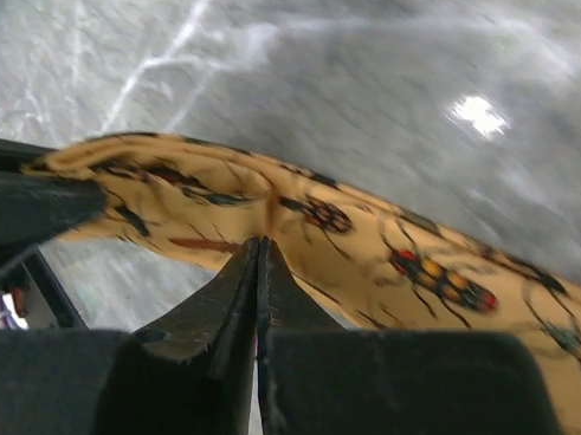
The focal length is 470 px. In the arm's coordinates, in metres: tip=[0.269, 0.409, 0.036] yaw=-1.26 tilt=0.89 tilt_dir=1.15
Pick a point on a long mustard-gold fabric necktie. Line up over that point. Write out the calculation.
Long mustard-gold fabric necktie: pixel (187, 197)
Going straight down, the gripper lands at: (300, 231)
Error right in the image ≈ -0.020 m
Error up in the image ≈ 0.017 m
Image right, in the arm's axes = (cos(yaw), sin(yaw)) = (cos(-1.26), sin(-1.26)) = (0.306, -0.952)
Image up, in the arm's axes = (-sin(yaw), cos(yaw)) = (0.952, 0.306)
Move = error right × image right + error up × image up = -0.020 × (0.306, -0.952) + 0.017 × (0.952, 0.306) = (0.010, 0.024) m
New position = tip + move = (0.269, 0.409) + (0.010, 0.024) = (0.279, 0.433) m
Length of the move = √(0.010² + 0.024²) = 0.026 m
Lined up already (within 0.02 m)? 0.026 ≥ 0.02, so no
